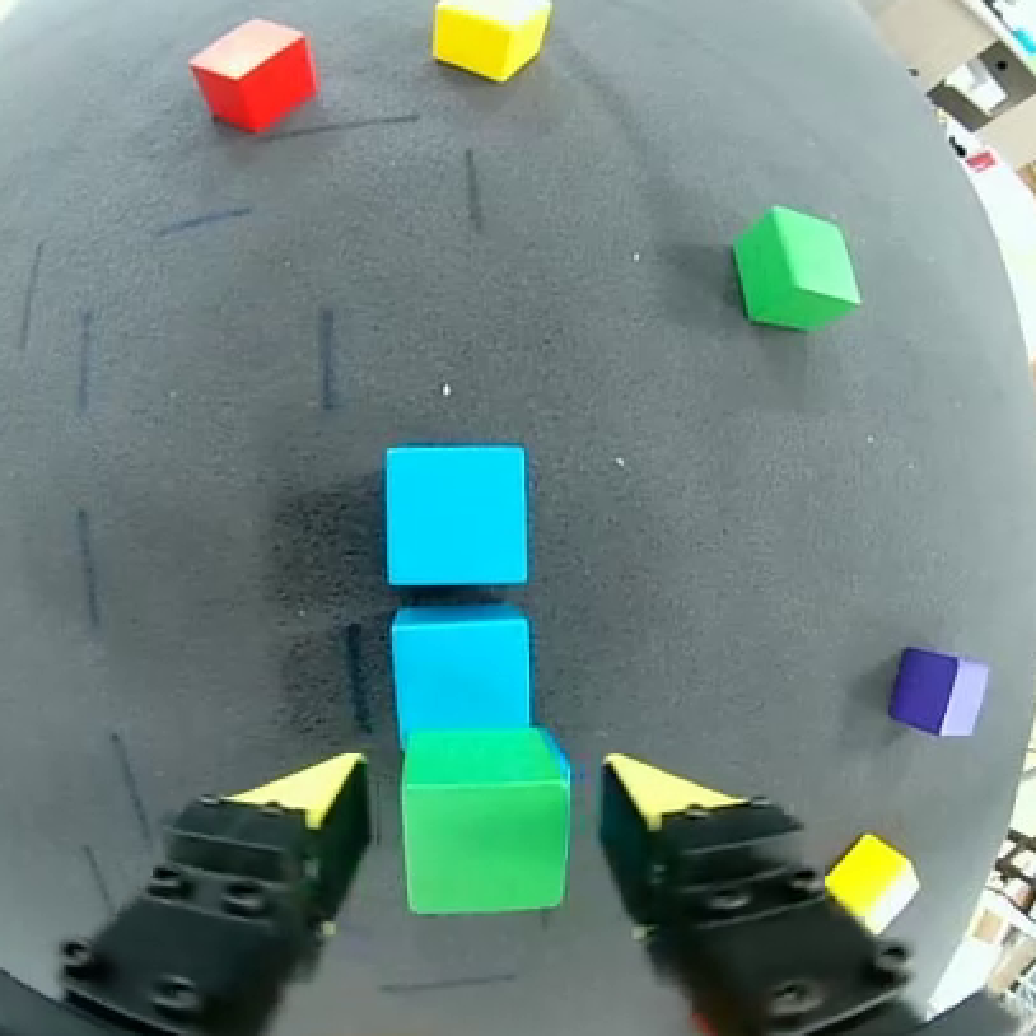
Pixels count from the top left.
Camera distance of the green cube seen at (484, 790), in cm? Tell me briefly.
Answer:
The green cube seen at (484, 790) appears at a camera distance of 8.8cm.
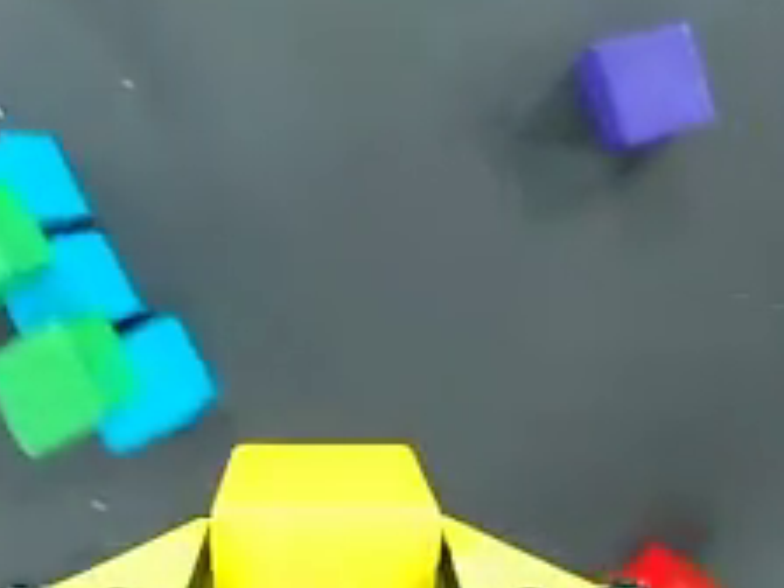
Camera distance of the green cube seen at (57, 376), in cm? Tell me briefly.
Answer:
The green cube seen at (57, 376) appears at a camera distance of 18.5cm.
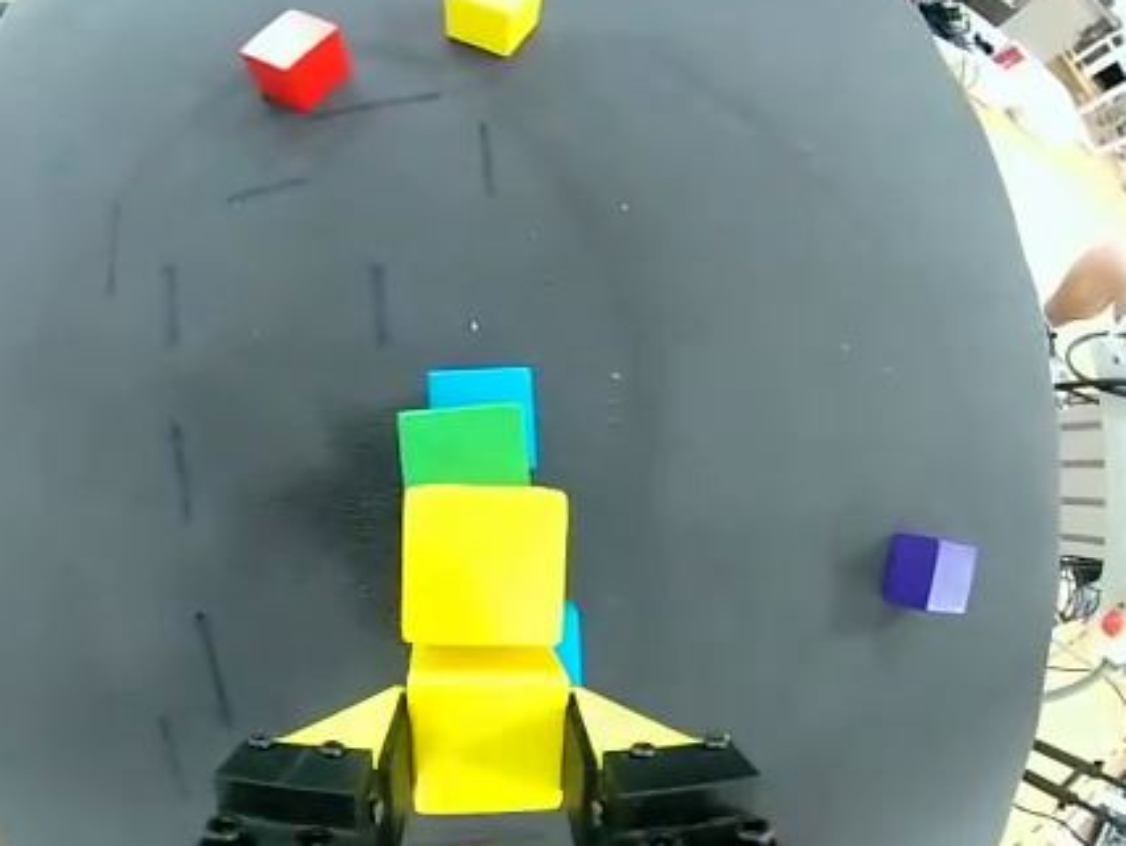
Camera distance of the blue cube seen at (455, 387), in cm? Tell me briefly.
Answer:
The blue cube seen at (455, 387) appears at a camera distance of 16.0cm.
